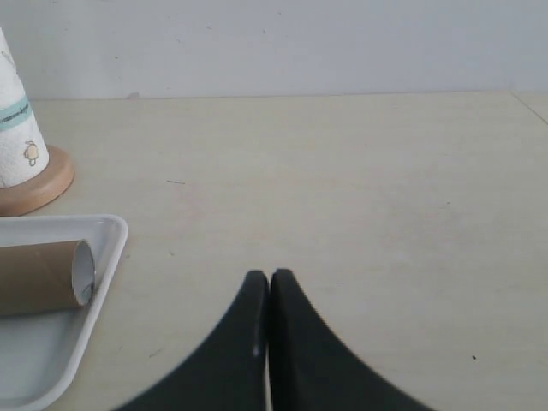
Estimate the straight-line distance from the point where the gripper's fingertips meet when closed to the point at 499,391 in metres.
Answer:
0.235

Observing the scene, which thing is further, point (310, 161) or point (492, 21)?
point (492, 21)

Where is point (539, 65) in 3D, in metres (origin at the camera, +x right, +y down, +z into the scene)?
(0.407, -0.187, 0.649)

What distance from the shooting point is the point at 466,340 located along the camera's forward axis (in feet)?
1.003

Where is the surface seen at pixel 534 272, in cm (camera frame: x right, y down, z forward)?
(21.9, 7.1, 35.7)

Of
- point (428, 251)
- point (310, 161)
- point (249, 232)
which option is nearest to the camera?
point (428, 251)

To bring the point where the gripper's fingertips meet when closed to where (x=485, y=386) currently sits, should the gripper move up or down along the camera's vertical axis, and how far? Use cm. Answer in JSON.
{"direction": "down", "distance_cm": 9.7}

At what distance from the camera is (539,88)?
672 millimetres

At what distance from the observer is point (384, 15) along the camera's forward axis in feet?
1.980

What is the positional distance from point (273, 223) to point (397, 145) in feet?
0.717

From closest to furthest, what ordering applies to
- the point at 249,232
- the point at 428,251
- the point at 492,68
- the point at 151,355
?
1. the point at 151,355
2. the point at 428,251
3. the point at 249,232
4. the point at 492,68

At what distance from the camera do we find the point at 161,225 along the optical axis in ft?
1.377

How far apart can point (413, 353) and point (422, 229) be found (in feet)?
0.459

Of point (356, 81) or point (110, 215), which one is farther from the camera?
point (356, 81)

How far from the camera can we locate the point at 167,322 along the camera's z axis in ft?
1.067

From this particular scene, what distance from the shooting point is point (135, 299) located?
34.5cm

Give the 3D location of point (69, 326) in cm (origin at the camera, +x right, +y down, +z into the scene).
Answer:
(-15.4, 10.5, 32.4)

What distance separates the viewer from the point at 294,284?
10.4 centimetres

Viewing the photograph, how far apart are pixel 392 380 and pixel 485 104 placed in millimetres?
491

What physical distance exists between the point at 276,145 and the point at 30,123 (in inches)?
10.87

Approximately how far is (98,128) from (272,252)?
35.3 cm

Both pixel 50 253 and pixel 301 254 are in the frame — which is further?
pixel 301 254

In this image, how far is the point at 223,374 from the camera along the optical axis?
0.068 metres

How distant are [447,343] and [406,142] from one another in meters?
0.299

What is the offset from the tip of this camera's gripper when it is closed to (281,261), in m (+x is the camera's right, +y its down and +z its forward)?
(0.008, 0.033, 0.255)

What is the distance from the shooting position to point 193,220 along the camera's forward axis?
425 millimetres

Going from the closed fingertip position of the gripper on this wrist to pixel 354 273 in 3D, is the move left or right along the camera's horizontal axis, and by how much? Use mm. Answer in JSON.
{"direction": "right", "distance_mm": 70}
